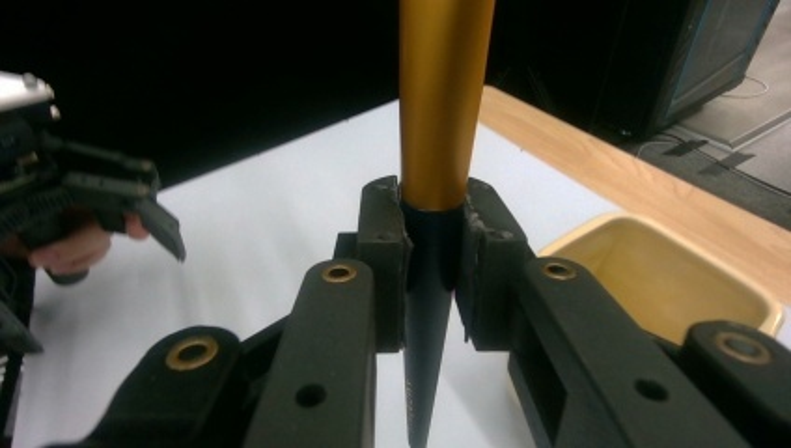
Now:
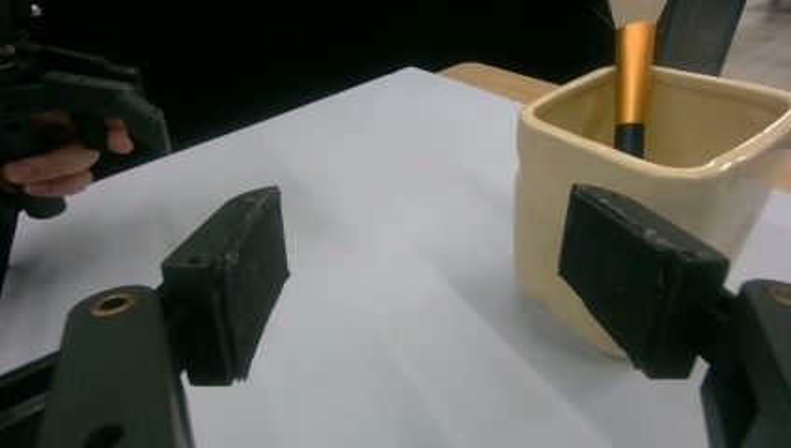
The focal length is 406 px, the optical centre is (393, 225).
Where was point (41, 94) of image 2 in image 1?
[64, 199]
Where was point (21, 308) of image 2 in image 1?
[47, 361]
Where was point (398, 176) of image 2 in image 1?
hidden
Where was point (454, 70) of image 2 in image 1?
hidden
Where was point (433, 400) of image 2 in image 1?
out of view
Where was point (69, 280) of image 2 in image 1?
[90, 332]
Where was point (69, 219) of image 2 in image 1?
hidden
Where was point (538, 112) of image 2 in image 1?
hidden
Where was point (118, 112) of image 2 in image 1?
[136, 213]
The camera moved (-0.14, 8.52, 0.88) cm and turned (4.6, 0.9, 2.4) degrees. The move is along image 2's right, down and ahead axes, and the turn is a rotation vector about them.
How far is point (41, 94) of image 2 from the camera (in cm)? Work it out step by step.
Match in image 1: (64, 199)
Lens distortion: small
Corrected for the turn = (64, 199) rotated by (-4.6, -0.9, -2.4) degrees = (53, 246)
Parallax in y = 246 - 94 = 152 px
Pixels from centre = 246 - 225 = 21 px
Depth = (focal length × move down - pixels from centre × move ahead) / parallax = (406 × 8.52 - 21 × 0.88) / 152 = (3459.12 - 18.48) / 152 = 3440.64 / 152 = 22.6 cm
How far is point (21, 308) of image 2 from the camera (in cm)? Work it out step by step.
Match in image 1: (47, 361)
Lens distortion: small
Corrected for the turn = (47, 361) rotated by (-4.6, -0.9, -2.4) degrees = (31, 416)
Parallax in y = 416 - 308 = 108 px
Pixels from centre = 416 - 225 = 191 px
Depth = (focal length × move down - pixels from centre × move ahead) / parallax = (406 × 8.52 - 191 × 0.88) / 108 = (3459.12 - 168.08) / 108 = 3291.04 / 108 = 30.5 cm
